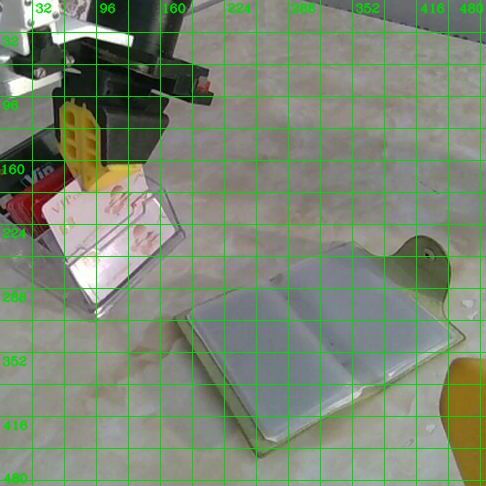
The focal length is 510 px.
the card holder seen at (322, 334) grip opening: 10.2 centimeters.
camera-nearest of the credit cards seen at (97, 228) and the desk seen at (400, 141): The credit cards.
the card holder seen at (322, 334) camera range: 32.0 centimeters.
